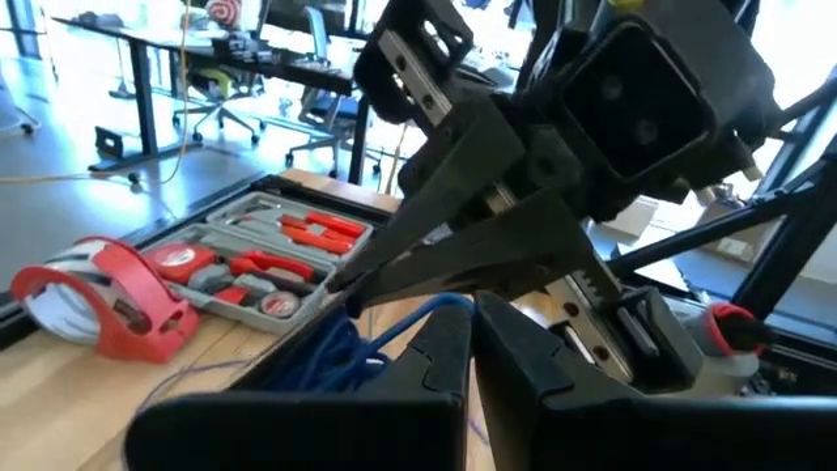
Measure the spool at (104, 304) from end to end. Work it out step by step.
Real span ~ 12.2 cm
Endpoints: (56, 257), (161, 361)
Span in the image = sqrt((161 - 56)**2 + (361 - 257)**2) = 148 px
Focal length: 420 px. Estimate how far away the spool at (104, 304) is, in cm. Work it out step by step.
Distance from the camera = focal length * real span / span in the image = 420 * 12.2 / 148 = 34.6 cm
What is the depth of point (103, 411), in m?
0.332
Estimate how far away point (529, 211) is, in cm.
14.9
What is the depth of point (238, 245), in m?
0.534
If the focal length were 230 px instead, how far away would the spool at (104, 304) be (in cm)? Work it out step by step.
Distance from the camera = focal length * real span / span in the image = 230 * 12.2 / 148 = 19.0 cm
